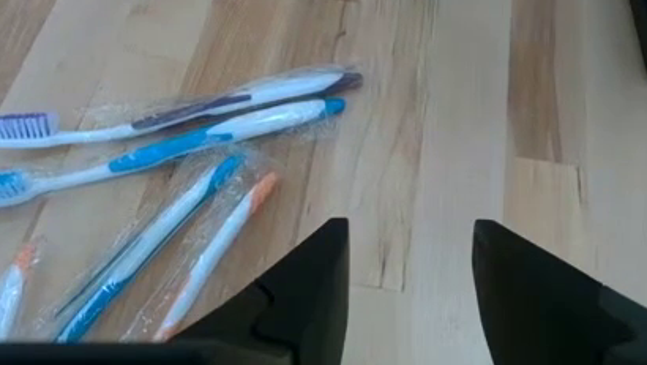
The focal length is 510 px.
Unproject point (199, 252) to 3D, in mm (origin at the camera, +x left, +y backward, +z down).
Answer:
(57, -244, 32)

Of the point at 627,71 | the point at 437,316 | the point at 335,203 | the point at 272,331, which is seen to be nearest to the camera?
the point at 272,331

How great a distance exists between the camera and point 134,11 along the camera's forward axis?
0.30m

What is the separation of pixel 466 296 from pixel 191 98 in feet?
0.56

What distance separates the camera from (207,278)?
240 mm

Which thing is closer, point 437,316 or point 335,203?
point 437,316

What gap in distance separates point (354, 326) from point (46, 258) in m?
0.14

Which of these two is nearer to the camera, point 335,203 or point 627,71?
point 335,203

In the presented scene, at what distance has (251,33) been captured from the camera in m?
0.29

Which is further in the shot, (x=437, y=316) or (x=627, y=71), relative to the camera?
(x=627, y=71)

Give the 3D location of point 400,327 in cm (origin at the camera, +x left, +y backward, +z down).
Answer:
(-3.5, -23.1, 6.5)

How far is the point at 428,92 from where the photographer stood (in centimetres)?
27.6

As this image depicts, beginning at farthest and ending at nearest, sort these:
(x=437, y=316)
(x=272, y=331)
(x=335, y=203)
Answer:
(x=335, y=203) > (x=437, y=316) > (x=272, y=331)

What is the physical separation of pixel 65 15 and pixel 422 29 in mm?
205

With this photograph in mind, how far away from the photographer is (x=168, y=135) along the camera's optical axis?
0.27 meters

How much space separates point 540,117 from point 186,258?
19.5 centimetres

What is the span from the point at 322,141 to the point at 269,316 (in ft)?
0.66

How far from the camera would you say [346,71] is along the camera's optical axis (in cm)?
27.6

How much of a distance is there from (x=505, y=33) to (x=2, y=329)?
0.29m

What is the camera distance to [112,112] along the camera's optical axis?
273 millimetres

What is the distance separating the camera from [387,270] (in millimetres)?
240

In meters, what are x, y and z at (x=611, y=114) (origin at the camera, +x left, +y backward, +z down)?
(-0.160, -0.269, -0.037)

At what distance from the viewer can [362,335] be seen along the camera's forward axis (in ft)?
0.76
